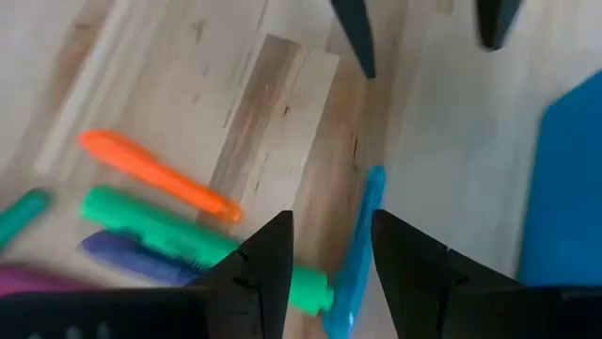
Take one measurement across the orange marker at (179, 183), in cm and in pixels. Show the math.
Actual size ≈ 9.3 cm
Endpoints: (82, 133), (241, 215)
Apparent size = √((241 - 82)² + (215 - 133)²) = 179 px
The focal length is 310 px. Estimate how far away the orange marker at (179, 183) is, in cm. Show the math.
Depth = focal length · actual size / apparent size = 310 · 9.3 / 179 = 16.1 cm
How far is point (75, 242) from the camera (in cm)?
14.7
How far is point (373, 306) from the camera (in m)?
0.15
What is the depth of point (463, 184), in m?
0.17
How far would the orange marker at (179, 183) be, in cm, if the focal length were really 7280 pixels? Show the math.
Depth = focal length · actual size / apparent size = 7280 · 9.3 / 179 = 378.2 cm
